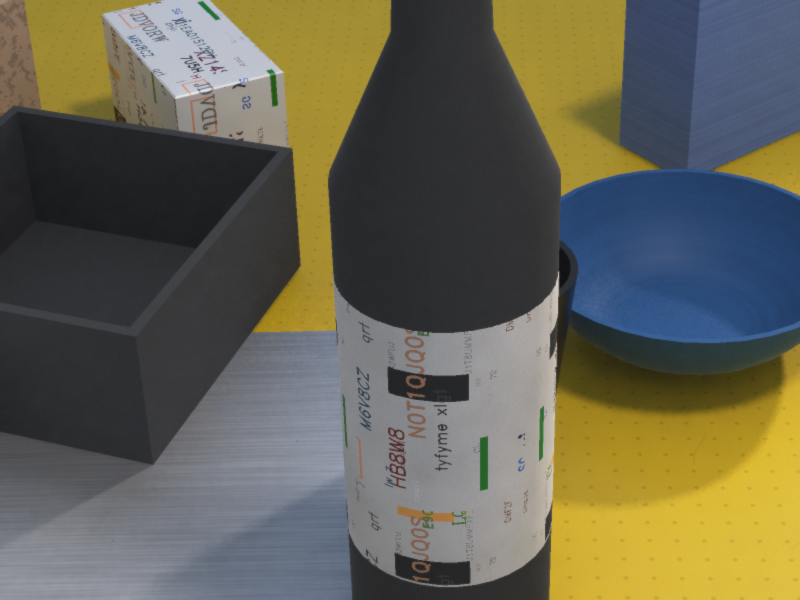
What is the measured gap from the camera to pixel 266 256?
82.0 cm

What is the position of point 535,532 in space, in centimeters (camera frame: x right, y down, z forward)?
(4.9, 8.3, 61.9)

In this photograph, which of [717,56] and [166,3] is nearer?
[717,56]

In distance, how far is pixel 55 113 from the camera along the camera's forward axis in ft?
2.838

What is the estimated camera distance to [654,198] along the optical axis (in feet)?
2.799

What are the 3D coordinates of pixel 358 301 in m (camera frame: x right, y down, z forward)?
(-0.013, 0.000, 0.562)

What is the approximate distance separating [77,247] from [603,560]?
0.339m

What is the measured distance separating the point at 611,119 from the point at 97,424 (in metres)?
0.390

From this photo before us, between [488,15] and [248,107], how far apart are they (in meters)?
0.385

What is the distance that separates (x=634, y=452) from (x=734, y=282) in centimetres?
13.6

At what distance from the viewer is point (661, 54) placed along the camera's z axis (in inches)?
35.71

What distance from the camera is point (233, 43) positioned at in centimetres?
92.2

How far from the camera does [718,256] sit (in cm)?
84.6

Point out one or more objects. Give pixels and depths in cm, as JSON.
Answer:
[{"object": "bin", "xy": [111, 259], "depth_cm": 87.0}]

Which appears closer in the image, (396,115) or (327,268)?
(396,115)

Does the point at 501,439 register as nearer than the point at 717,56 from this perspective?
Yes

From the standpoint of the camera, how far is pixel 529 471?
1.967 feet

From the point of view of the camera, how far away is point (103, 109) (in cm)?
101.9
